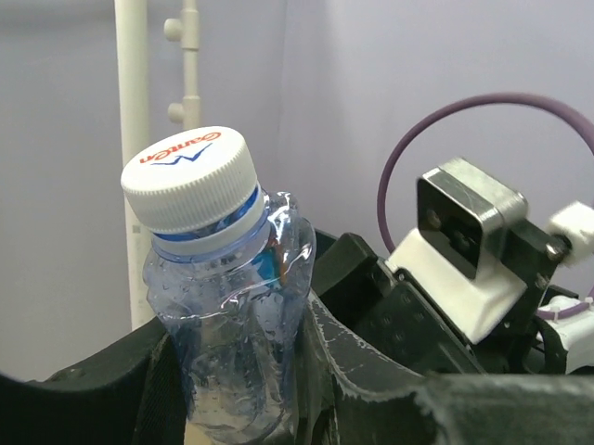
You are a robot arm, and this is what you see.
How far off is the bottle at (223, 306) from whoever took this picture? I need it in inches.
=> 4 inches
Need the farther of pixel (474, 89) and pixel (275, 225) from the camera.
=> pixel (474, 89)
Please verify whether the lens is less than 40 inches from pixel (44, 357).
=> yep
